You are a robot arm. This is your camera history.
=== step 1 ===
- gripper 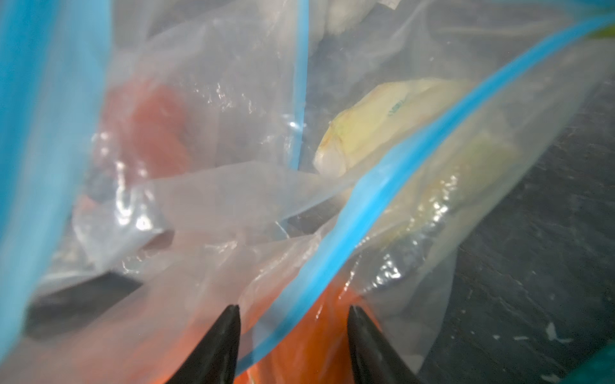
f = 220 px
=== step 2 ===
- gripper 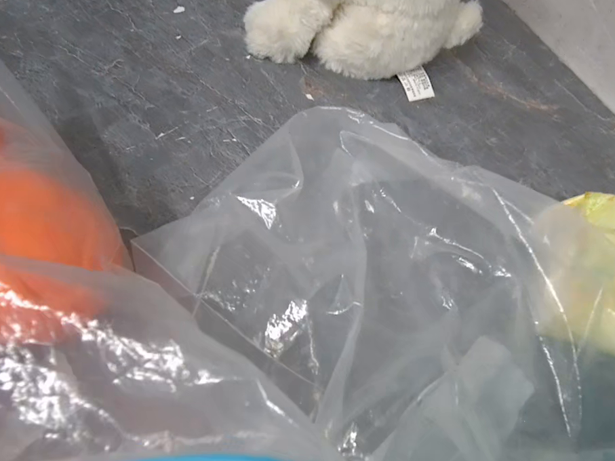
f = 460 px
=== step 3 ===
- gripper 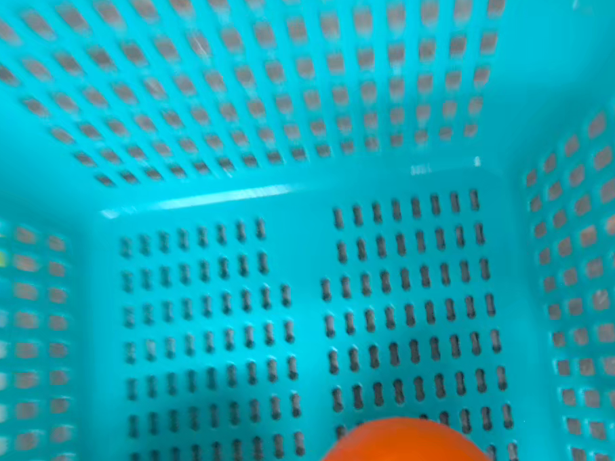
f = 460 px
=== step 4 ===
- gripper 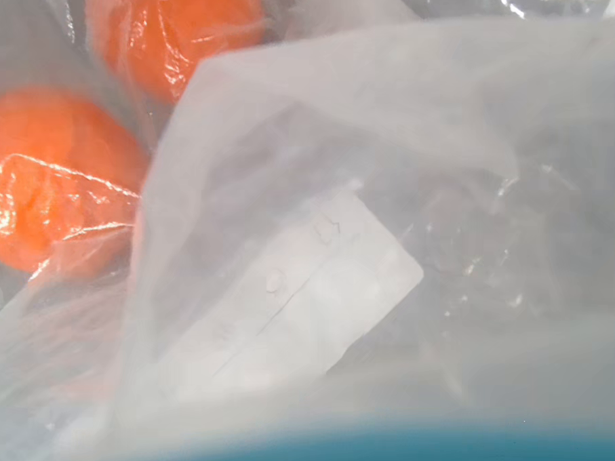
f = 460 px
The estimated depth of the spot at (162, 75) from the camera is 19.8 cm.
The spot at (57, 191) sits 19.1 cm from the camera.
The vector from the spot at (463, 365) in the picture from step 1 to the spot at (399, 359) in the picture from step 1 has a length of 12.3 cm.
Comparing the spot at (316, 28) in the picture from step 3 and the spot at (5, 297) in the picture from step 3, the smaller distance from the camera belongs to the spot at (316, 28) in the picture from step 3.
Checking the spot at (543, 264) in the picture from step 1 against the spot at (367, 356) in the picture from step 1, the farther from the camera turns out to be the spot at (543, 264) in the picture from step 1.
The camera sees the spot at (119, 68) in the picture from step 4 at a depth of 20.3 cm.
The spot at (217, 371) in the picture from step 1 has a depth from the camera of 6.1 cm.
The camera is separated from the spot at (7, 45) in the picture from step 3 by 15.7 cm.
